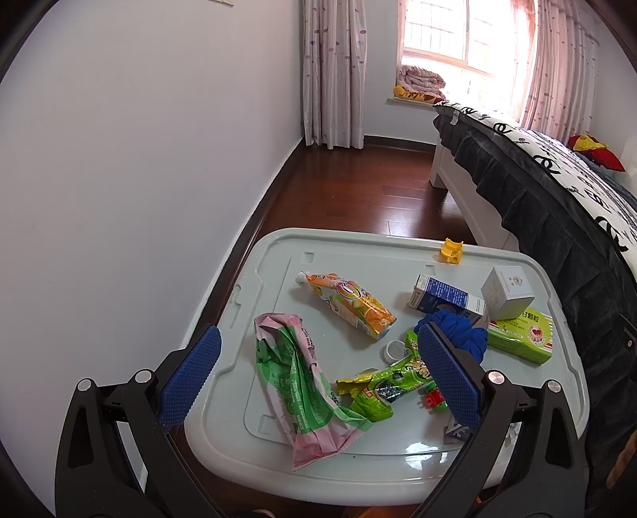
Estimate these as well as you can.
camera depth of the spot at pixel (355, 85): 1460 millimeters.
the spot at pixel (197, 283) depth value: 645 millimeters.
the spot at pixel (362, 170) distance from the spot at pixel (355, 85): 690 millimeters.
